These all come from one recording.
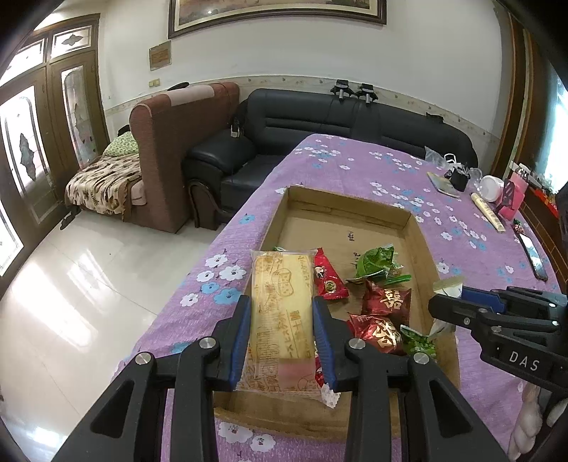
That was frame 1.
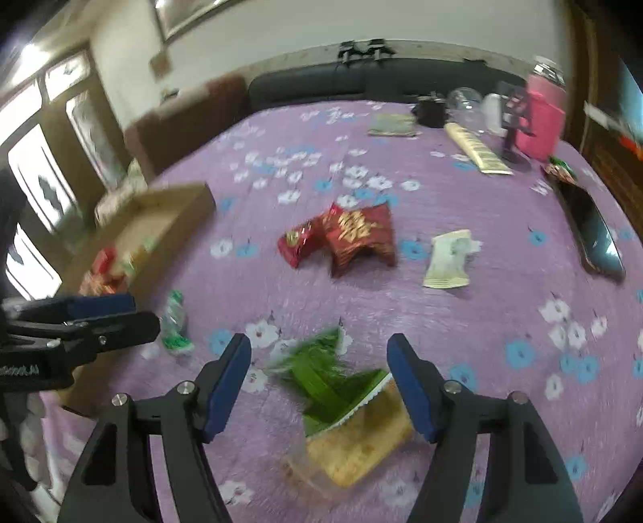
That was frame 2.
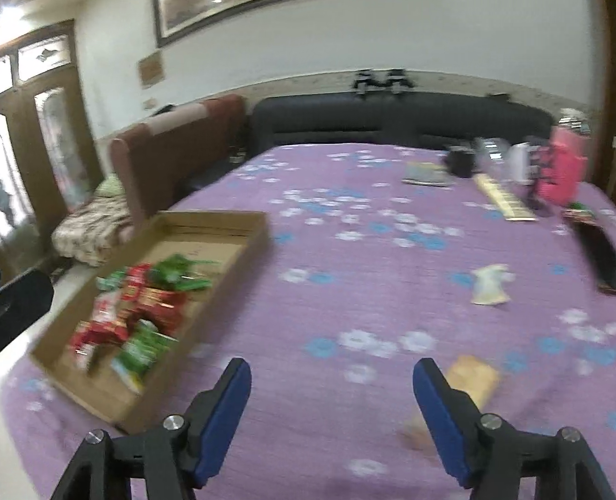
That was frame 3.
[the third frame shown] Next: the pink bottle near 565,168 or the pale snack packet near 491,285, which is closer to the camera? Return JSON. {"value": "pale snack packet"}
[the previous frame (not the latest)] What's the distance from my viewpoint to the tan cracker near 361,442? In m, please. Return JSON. {"value_m": 0.103}
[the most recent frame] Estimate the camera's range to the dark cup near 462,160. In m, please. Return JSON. {"value_m": 0.497}
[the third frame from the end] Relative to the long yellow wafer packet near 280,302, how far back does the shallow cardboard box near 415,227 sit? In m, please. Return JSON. {"value_m": 0.161}
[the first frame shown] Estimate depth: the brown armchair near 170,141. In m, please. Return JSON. {"value_m": 1.015}
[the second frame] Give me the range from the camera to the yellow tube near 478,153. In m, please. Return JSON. {"value_m": 0.254}
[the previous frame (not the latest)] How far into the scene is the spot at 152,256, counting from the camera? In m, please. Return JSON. {"value_m": 0.203}
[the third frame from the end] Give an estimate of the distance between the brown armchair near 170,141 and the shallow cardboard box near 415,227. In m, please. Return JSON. {"value_m": 1.234}
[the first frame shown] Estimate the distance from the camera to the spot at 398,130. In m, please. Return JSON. {"value_m": 1.181}
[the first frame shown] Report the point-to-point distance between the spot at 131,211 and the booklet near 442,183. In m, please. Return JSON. {"value_m": 1.727}
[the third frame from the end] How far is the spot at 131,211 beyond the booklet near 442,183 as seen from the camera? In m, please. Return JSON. {"value_m": 0.802}
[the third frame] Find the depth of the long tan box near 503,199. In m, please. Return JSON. {"value_m": 0.387}
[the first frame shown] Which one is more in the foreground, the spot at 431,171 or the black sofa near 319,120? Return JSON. {"value": "spot at 431,171"}
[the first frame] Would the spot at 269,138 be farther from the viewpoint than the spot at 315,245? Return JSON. {"value": true}
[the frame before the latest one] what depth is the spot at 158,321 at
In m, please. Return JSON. {"value_m": 0.118}
